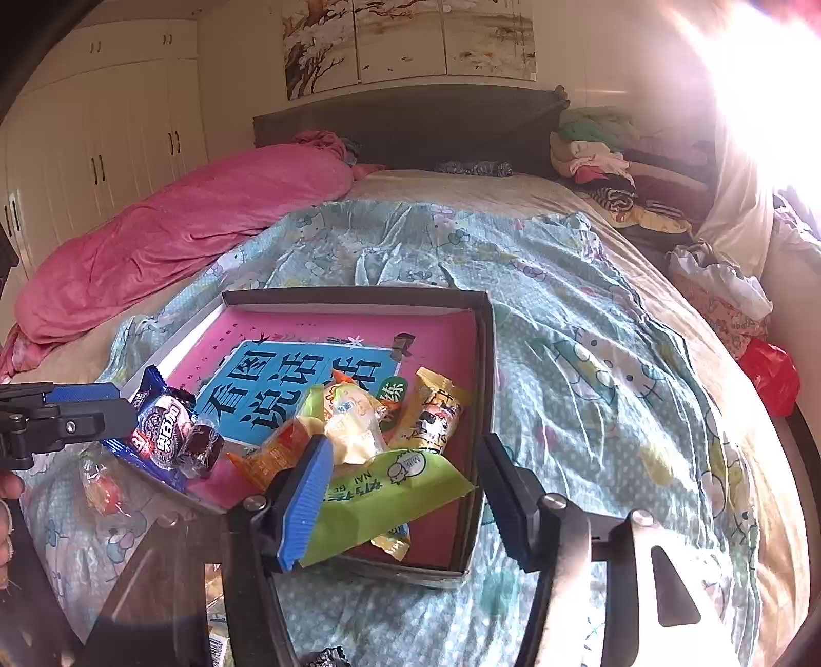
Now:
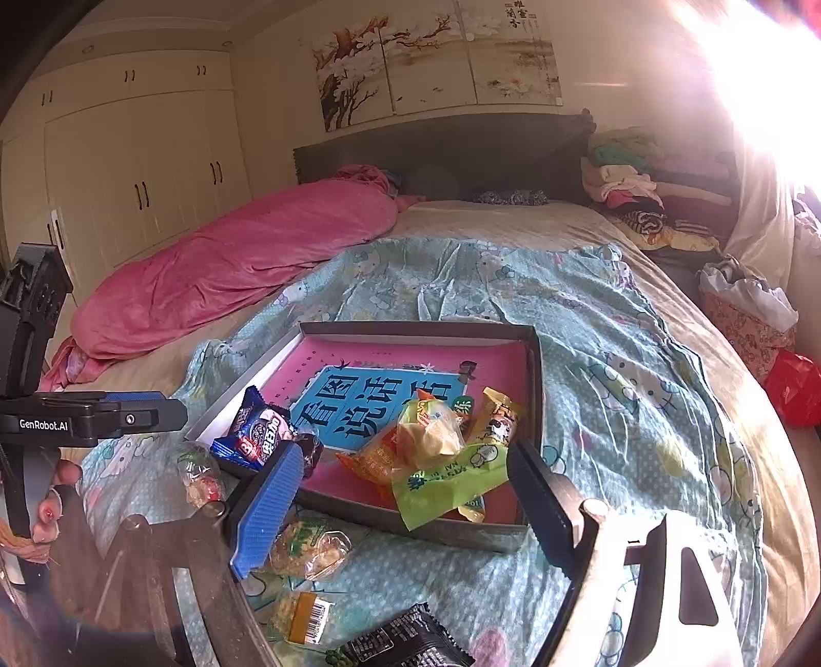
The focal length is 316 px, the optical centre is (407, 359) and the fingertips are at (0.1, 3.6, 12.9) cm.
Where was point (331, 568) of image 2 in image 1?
[222, 600]
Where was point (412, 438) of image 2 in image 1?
[309, 439]
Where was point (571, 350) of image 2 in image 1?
[533, 322]
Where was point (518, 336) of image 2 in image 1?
[467, 304]
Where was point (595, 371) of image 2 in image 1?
[562, 349]
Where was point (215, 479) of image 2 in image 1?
[113, 479]
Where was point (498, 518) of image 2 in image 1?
[425, 558]
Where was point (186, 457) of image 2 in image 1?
[85, 454]
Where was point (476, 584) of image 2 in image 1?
[402, 629]
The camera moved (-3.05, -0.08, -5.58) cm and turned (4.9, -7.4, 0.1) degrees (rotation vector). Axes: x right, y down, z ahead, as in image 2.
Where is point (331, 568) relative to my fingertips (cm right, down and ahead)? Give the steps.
In image 1: (222, 600)
Lens distortion: too large to triangulate
Estimated depth ≈ 15.3 cm
Right of the camera ≈ -4.5 cm
Down from the camera ≈ 12.4 cm
From the fingertips = (right, down, depth) - fingertips = (-4.5, 12.4, 15.3) - (0.1, 3.6, 12.9) = (-4.6, 8.8, 2.4) cm
Between the fingers? no
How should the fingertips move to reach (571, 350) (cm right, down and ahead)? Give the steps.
In image 1: (533, 322)
Lens distortion: too large to triangulate
Estimated depth ≈ 30.5 cm
Right of the camera ≈ 17.6 cm
Down from the camera ≈ -1.0 cm
From the fingertips = (right, down, depth) - fingertips = (17.6, -1.0, 30.5) - (0.1, 3.6, 12.9) = (17.5, -4.6, 17.6) cm
Between the fingers? no
